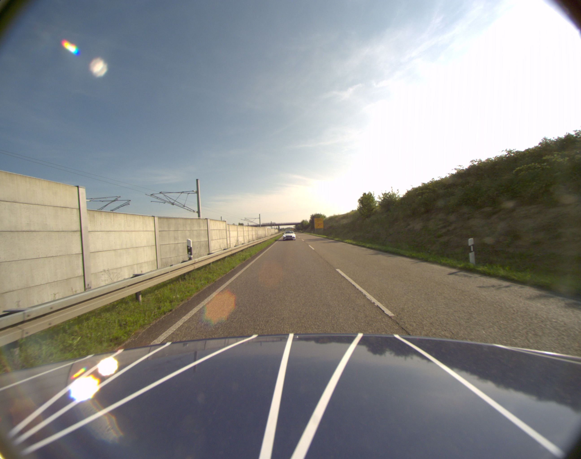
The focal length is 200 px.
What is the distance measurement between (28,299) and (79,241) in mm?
2723

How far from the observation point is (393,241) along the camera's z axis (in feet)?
58.3

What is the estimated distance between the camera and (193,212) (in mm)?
21183

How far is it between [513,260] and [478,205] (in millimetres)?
6940

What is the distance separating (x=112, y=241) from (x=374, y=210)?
105ft

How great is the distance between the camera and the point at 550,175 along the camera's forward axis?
9278 mm

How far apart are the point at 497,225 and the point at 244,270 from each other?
12543mm

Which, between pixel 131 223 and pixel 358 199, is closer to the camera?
pixel 131 223

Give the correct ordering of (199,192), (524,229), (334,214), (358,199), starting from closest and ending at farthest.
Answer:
(524,229), (199,192), (358,199), (334,214)

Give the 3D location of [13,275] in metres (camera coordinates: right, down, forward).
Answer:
(-9.40, 1.48, 6.90)

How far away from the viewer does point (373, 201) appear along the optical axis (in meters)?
32.0

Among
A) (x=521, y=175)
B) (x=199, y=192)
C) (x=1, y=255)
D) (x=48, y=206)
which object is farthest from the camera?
(x=199, y=192)

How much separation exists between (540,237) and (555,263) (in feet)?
5.85

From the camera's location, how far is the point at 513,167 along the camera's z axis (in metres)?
12.6

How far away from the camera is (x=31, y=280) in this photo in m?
7.34

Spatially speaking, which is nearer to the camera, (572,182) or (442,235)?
(572,182)

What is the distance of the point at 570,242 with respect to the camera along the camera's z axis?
6.88m

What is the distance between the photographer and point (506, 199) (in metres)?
11.3

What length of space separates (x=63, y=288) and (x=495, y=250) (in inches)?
717

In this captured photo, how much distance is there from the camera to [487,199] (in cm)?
1223

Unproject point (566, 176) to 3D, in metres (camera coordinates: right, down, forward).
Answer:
(11.54, -2.33, 8.58)

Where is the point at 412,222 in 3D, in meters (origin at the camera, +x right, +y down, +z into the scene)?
(10.97, -0.82, 18.58)

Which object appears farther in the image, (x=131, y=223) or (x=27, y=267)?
(x=131, y=223)
